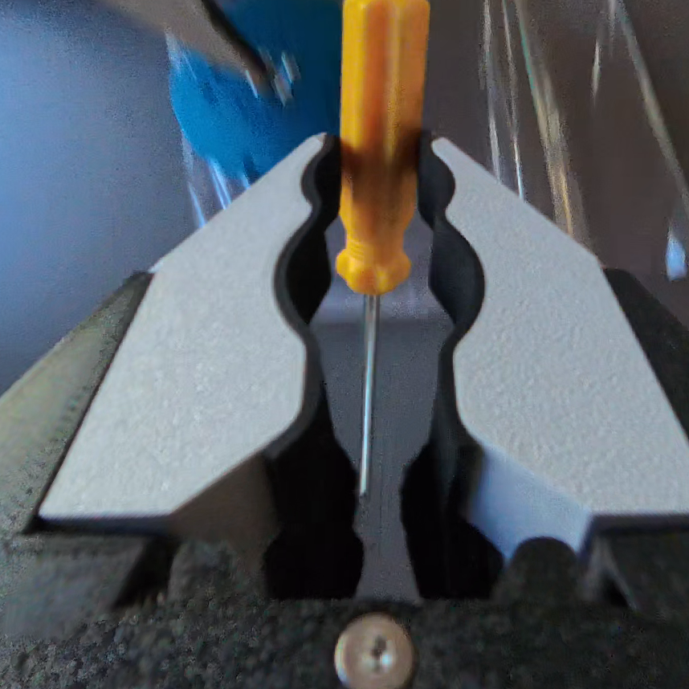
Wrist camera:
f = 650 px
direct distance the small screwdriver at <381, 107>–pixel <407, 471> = 12.9 cm
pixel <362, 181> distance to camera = 13.9 cm
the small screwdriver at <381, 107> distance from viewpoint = 12.7 cm
